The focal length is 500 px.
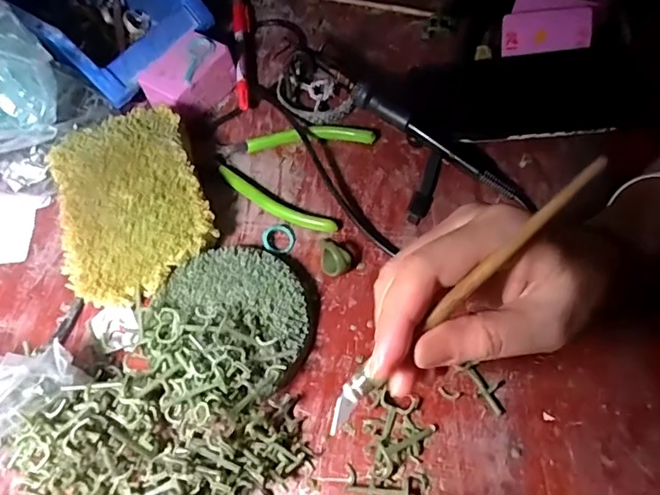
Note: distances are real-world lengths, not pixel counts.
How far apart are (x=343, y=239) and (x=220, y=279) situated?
0.305 feet

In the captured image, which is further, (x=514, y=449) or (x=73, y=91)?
(x=73, y=91)

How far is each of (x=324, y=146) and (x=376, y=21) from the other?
0.163 m

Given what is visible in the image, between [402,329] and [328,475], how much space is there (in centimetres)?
14.0

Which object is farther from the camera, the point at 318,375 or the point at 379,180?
the point at 379,180

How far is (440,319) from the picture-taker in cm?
20.8

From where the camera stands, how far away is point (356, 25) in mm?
488

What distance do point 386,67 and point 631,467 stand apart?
1.162ft

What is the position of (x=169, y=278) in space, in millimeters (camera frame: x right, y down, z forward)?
(-107, 21, 342)

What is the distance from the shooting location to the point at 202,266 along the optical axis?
34.1 cm

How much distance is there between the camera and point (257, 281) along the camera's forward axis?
0.330m

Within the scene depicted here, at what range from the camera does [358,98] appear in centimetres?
39.4

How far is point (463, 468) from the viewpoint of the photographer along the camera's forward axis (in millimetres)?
288

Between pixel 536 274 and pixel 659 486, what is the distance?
0.539ft

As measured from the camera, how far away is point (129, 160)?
355mm

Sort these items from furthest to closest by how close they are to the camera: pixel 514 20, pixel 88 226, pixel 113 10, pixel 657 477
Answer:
1. pixel 113 10
2. pixel 514 20
3. pixel 88 226
4. pixel 657 477

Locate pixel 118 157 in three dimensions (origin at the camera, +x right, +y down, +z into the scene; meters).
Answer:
(-0.147, -0.063, 0.357)

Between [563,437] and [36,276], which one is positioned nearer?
[563,437]

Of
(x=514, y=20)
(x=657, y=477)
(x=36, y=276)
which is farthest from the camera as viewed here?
(x=514, y=20)

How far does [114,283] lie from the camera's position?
1.092 ft

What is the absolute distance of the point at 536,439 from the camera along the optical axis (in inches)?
11.48

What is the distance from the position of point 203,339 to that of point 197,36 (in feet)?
0.883

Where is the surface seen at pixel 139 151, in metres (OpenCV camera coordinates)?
(-0.134, -0.068, 0.359)
